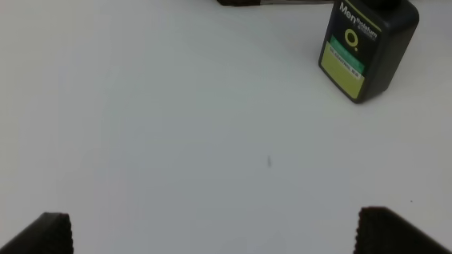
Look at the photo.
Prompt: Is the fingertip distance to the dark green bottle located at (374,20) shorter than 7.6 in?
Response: no

